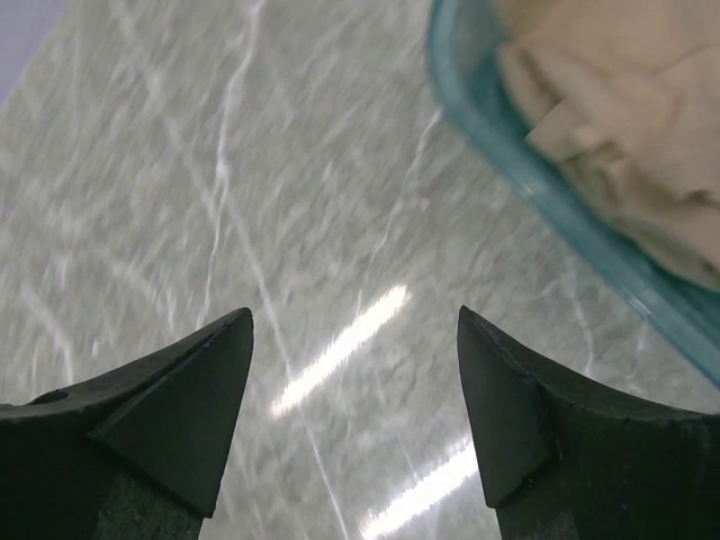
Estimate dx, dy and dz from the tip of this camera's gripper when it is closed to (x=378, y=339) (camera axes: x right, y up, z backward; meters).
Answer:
(0.012, -0.037, -0.196)

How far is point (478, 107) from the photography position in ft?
0.787

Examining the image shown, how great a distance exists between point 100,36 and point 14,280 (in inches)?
11.07

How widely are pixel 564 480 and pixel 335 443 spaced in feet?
1.035

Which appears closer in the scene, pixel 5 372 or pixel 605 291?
pixel 605 291

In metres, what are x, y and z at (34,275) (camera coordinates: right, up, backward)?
(-0.365, -0.008, -0.476)

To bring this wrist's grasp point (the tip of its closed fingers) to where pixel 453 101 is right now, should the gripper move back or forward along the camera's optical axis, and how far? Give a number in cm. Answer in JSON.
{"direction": "forward", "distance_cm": 9.2}

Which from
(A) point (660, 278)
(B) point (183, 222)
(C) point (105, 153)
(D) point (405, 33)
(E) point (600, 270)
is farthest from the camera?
(C) point (105, 153)

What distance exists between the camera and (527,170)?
8.94 inches

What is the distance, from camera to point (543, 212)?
8.86 inches

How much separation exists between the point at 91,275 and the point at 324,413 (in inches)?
11.18

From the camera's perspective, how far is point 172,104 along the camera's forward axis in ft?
1.343

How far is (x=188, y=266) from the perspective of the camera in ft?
1.331

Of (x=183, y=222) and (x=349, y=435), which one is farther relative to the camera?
(x=183, y=222)

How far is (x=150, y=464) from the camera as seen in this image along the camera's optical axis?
0.083 meters

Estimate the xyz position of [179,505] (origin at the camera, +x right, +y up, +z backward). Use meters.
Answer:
(-0.041, -0.052, -0.095)

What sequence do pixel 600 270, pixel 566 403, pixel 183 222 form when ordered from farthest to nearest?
pixel 183 222
pixel 600 270
pixel 566 403

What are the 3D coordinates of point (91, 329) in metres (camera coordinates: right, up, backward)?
(-0.284, -0.063, -0.448)

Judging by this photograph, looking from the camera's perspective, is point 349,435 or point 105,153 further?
point 105,153

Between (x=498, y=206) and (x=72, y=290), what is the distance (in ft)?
1.417

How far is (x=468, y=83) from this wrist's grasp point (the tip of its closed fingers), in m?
0.164

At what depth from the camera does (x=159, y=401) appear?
0.086 metres

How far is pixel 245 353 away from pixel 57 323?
1.416 ft

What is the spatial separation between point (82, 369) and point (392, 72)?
42.1 centimetres

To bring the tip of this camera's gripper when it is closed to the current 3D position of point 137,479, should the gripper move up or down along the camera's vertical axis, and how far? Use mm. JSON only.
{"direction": "down", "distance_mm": 20}

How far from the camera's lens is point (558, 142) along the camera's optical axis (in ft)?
0.890

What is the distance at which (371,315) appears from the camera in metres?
0.347
